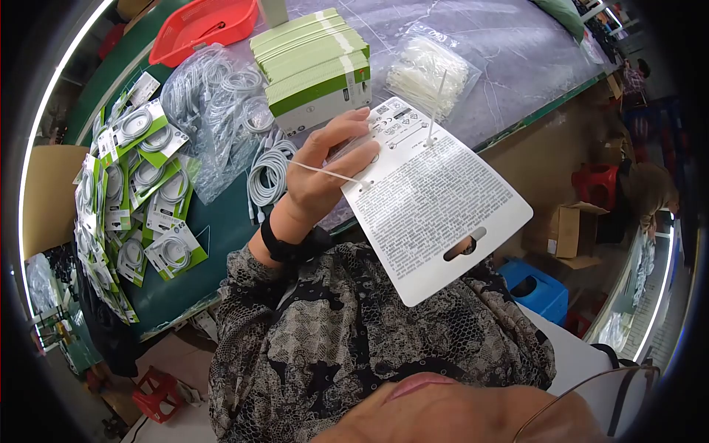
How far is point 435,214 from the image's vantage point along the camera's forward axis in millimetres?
141

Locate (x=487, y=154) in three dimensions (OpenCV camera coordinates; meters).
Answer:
(1.012, -0.468, 1.447)

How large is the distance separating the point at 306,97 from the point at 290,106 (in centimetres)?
3.0

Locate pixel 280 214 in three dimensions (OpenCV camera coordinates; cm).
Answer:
(-9.0, -0.3, 27.3)

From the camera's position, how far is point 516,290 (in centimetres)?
91.9

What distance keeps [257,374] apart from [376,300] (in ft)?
0.529

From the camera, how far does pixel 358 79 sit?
0.343 metres

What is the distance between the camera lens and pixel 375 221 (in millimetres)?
159

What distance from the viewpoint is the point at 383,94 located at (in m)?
0.412

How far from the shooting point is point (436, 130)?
0.170 m

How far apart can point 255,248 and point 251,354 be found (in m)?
0.147

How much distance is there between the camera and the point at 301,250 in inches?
15.28

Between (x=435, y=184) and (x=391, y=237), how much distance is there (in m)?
0.048

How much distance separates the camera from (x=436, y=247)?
5.17 inches

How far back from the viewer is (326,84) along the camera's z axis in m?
0.325

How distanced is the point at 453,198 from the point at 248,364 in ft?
0.831

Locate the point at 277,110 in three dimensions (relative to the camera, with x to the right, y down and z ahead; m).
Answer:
(-0.126, -0.176, 0.334)

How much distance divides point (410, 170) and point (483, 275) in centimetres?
27.3
